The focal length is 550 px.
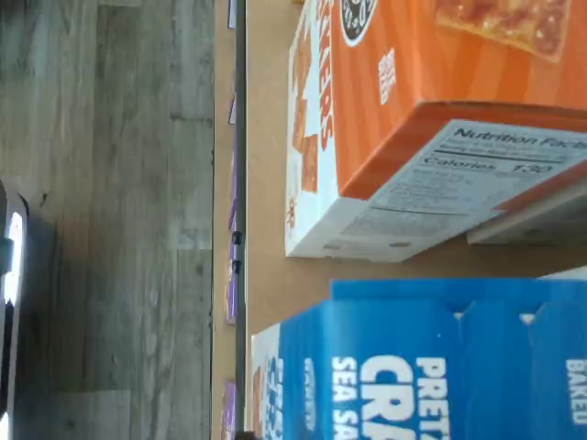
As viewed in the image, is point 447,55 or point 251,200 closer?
point 447,55

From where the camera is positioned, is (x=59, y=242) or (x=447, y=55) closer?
(x=447, y=55)

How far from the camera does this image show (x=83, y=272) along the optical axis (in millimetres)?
1002

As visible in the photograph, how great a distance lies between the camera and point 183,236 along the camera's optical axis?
105.0 centimetres

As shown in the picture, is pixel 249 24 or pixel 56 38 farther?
pixel 56 38

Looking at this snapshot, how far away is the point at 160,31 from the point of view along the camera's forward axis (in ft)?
3.739

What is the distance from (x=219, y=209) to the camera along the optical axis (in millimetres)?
1007

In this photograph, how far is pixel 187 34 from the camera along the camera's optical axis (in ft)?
3.770

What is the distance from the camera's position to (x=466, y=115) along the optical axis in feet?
0.456

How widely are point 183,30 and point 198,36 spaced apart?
0.031 m

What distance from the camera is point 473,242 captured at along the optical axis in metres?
0.350

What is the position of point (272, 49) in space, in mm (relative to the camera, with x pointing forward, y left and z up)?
(366, 19, 119)

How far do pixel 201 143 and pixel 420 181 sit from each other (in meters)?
0.958

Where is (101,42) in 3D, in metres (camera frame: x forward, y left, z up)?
(1.111, 0.399, 0.373)

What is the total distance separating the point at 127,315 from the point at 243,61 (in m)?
0.723

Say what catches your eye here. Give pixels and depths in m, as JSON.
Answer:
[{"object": "orange box", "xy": [413, 92], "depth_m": 0.137}, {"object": "tan board", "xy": [267, 183], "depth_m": 0.343}]

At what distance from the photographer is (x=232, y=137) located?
104.3 centimetres

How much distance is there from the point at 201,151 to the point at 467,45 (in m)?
0.996
